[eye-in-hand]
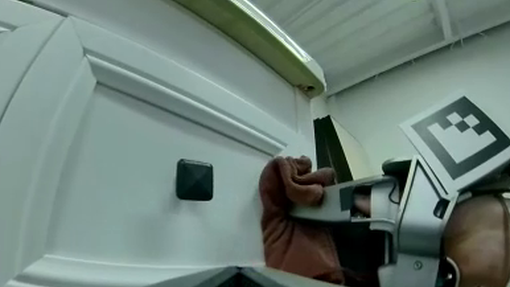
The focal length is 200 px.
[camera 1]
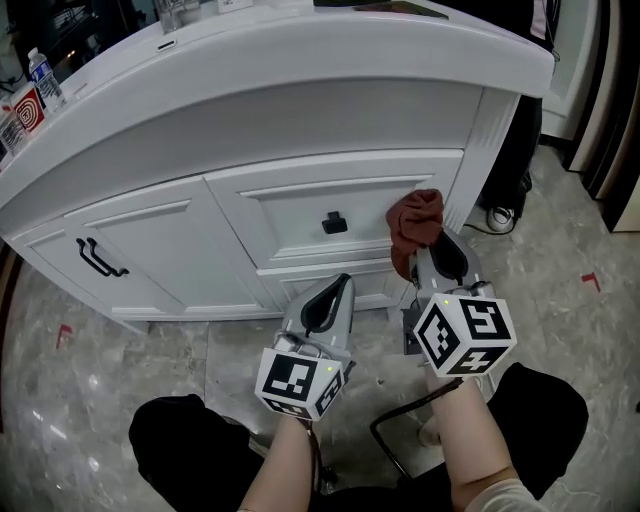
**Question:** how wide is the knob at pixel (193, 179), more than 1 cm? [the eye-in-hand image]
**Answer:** Yep.

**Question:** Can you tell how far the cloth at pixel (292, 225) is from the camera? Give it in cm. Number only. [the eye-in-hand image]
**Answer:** 18.9

